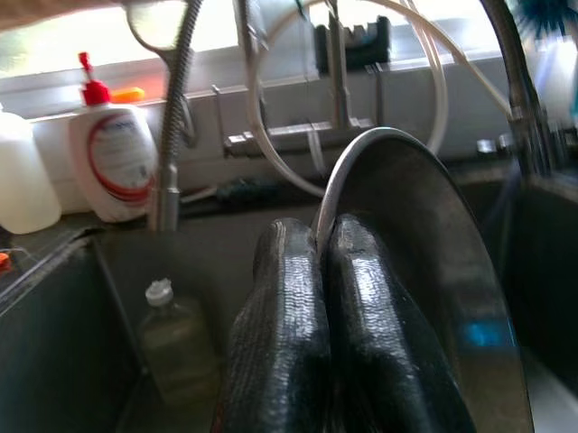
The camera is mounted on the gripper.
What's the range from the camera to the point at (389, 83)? 429mm
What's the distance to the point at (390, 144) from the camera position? 163mm
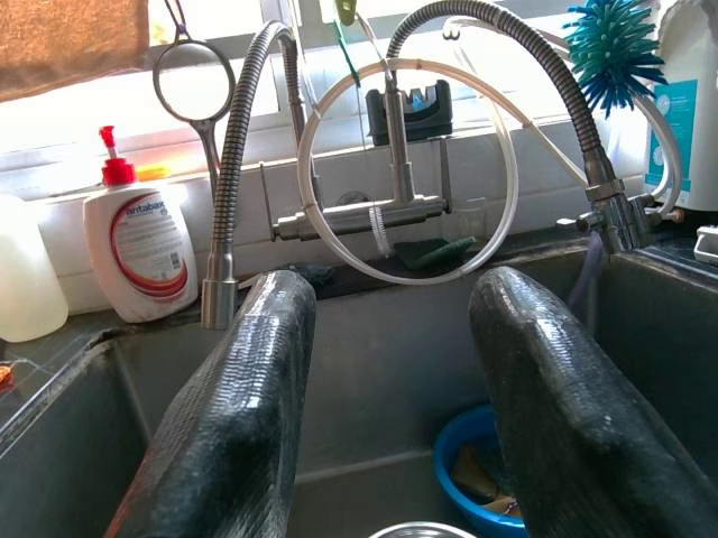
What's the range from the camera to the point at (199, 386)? 61mm
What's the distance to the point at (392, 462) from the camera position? 515mm
